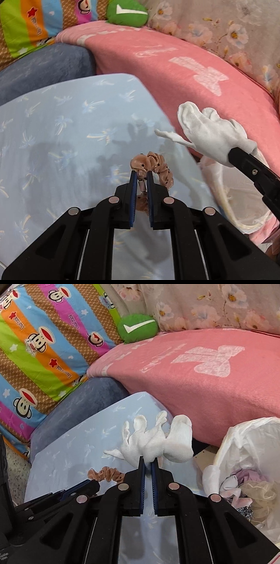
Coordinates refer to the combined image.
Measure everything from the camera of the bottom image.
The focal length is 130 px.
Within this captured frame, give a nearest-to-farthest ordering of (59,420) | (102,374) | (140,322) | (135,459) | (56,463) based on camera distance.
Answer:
(135,459) → (56,463) → (59,420) → (102,374) → (140,322)

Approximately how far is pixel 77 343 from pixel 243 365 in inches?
40.82

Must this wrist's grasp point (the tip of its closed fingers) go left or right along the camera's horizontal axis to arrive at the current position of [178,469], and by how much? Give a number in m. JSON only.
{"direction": "right", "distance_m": 0.059}

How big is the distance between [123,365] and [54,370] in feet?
1.865

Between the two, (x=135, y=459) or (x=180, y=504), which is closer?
(x=180, y=504)

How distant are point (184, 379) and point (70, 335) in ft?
3.034

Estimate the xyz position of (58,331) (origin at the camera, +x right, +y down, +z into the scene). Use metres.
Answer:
(-0.600, -0.662, 0.648)

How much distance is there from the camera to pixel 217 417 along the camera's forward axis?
0.310m

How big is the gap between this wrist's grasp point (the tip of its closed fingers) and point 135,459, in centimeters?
2.0

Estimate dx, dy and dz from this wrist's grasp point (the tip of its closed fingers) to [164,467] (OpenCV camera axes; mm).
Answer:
(36, 39, 106)

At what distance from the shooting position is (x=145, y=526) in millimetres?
169

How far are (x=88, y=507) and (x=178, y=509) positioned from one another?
0.168ft

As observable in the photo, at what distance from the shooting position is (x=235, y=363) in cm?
28.8

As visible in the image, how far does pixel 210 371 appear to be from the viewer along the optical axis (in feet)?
0.996

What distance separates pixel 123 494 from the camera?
73 mm

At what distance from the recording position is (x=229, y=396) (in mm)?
252

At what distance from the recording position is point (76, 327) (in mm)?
732

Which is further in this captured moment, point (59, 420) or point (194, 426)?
point (59, 420)

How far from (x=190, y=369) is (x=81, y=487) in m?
0.375

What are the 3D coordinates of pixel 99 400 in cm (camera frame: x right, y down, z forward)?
(-22.9, -13.2, 71.3)

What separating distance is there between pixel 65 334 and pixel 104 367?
44.6 centimetres

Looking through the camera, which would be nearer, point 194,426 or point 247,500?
point 247,500

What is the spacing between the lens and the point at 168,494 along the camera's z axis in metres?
0.073

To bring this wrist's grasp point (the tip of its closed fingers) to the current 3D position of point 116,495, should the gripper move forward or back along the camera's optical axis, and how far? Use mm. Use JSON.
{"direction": "back", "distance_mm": 57}

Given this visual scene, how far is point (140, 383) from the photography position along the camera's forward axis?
20.52 inches

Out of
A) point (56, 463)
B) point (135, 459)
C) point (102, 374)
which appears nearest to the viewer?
point (135, 459)

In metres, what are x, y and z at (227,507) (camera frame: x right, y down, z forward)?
(0.048, 0.046, 0.051)
